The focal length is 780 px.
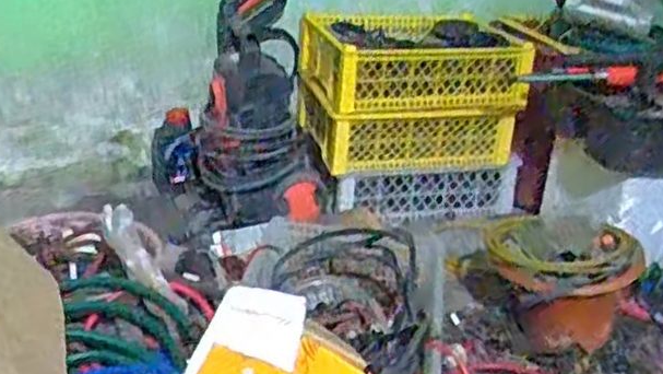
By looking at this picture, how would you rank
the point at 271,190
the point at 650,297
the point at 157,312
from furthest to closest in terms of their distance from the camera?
1. the point at 271,190
2. the point at 650,297
3. the point at 157,312

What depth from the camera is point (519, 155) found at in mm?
1548

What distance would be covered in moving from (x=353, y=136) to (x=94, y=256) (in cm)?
51.8

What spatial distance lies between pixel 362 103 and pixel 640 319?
61.5 cm

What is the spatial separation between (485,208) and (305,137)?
15.86 inches

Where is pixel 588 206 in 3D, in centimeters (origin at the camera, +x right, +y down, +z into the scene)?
(47.3, 3.5, 142.6)

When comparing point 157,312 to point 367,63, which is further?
point 367,63

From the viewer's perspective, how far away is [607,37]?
4.749 feet

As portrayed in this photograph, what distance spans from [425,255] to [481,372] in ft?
1.442

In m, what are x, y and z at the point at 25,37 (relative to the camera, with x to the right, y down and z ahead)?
(-0.602, -0.294, 1.562)

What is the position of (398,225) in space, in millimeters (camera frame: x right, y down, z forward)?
(136, 79, 1590)

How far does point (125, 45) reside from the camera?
1609 millimetres

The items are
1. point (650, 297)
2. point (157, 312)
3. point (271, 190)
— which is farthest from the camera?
point (271, 190)

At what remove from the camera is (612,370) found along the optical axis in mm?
1174

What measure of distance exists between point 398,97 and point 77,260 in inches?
25.15

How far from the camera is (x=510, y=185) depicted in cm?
158.6

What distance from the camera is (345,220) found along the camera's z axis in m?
1.573

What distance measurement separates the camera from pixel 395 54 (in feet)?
4.703

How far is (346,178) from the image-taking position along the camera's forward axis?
1547 mm

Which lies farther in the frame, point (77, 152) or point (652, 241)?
point (77, 152)

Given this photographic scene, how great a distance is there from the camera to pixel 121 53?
1.614 m

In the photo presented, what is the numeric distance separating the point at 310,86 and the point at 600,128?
0.578m
